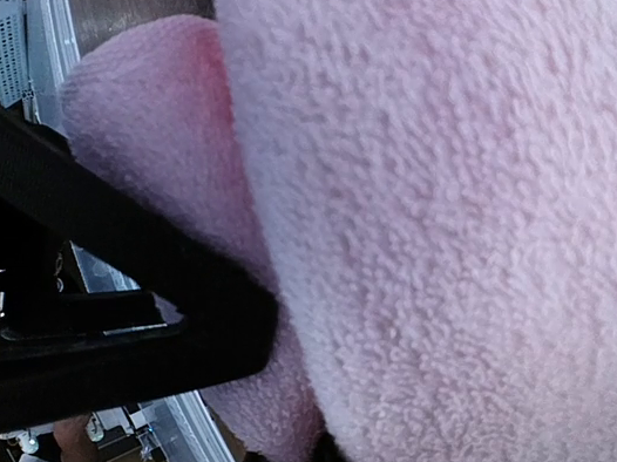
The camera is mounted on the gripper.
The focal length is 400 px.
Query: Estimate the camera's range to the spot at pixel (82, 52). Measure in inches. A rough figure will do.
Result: 9 inches
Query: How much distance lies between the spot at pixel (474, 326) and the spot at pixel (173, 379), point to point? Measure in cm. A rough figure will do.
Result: 5 centimeters
